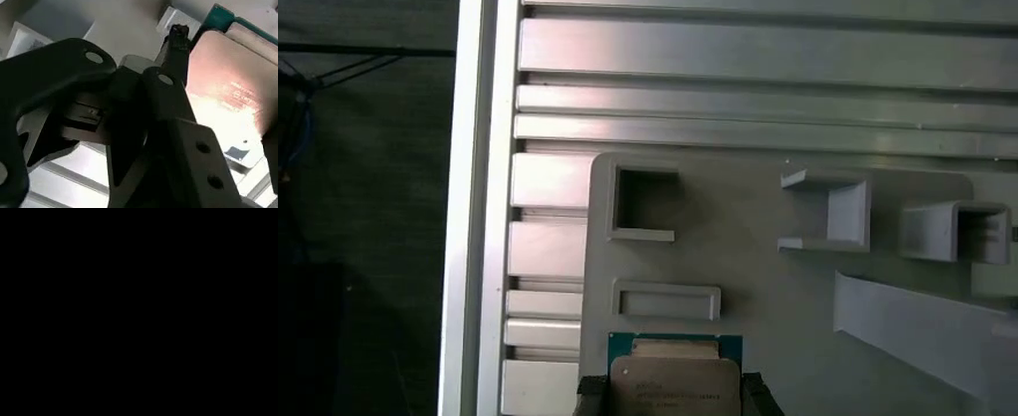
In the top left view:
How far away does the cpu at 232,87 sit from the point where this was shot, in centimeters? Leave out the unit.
13.9
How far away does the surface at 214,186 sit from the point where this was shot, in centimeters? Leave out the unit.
7.9
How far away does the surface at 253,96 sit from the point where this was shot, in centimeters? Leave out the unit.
14.0
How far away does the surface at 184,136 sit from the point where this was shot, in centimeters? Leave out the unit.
8.6
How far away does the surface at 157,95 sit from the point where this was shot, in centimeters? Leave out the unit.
10.1
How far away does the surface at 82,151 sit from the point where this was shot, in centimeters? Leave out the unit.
32.1
